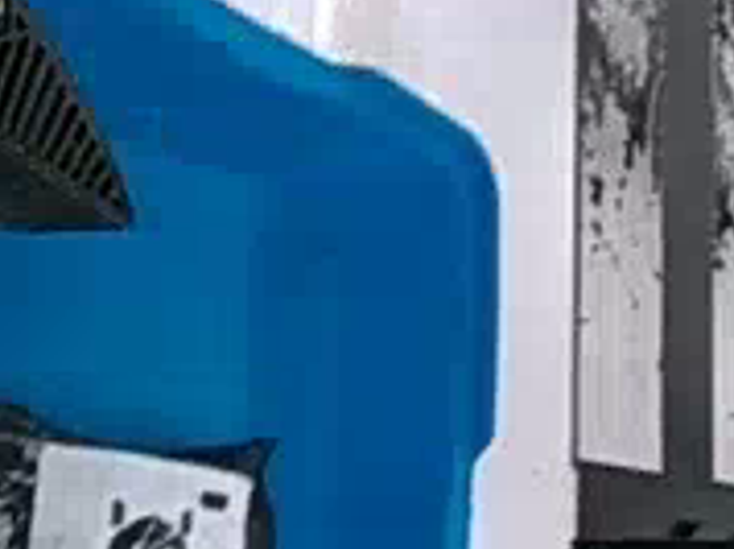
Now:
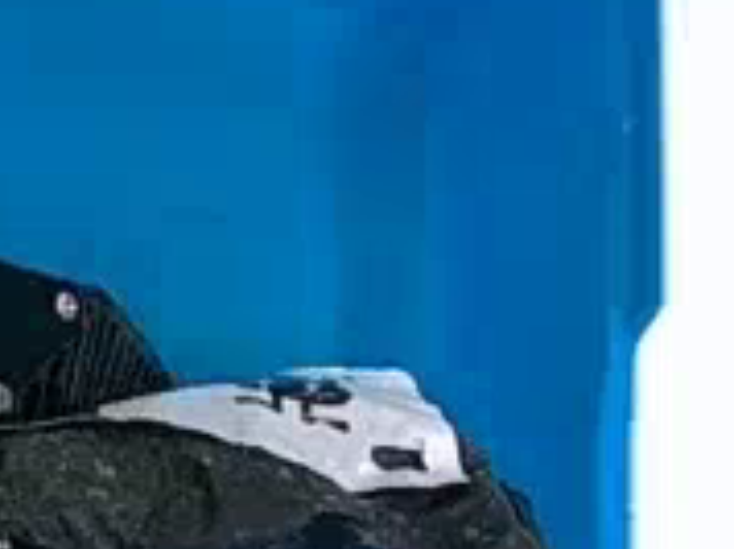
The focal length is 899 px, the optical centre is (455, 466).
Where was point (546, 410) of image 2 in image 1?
[406, 519]
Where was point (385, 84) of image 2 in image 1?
[284, 254]
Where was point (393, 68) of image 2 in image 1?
[291, 242]
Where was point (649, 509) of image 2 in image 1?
out of view
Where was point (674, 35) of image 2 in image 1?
[503, 192]
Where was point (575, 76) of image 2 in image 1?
[433, 269]
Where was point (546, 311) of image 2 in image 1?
[407, 444]
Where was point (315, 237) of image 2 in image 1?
[228, 377]
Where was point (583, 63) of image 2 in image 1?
[440, 261]
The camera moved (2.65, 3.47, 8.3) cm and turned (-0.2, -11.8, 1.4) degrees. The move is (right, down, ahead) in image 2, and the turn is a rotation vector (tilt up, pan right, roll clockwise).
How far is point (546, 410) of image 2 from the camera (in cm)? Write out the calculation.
Same point in image 1: (406, 519)
Lens distortion: small
With the camera's turn undone = (406, 519) rotated by (0.2, 11.8, -1.4) degrees = (594, 515)
Disparity in y = 515 - 410 = 105 px
Pixels from centre = 515 - 466 = 49 px
Depth = (focal length * move down - pixels from centre * move ahead) / disparity = (899 * 3.47 - 49 * 8.3) / 105 = (3119.53 - 406.7) / 105 = 2712.83 / 105 = 25.8 cm
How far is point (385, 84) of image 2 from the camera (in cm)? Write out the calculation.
Same point in image 1: (284, 254)
Lens distortion: small
With the camera's turn undone = (284, 254) rotated by (0.2, 11.8, -1.4) degrees = (466, 256)
Disparity in y = 256 - 84 = 172 px
Pixels from centre = 256 - 466 = -210 px
Depth = (focal length * move down - pixels from centre * move ahead) / disparity = (899 * 3.47 - (-210) * 8.3) / 172 = (3119.53 - (-1743)) / 172 = 4862.53 / 172 = 28.3 cm
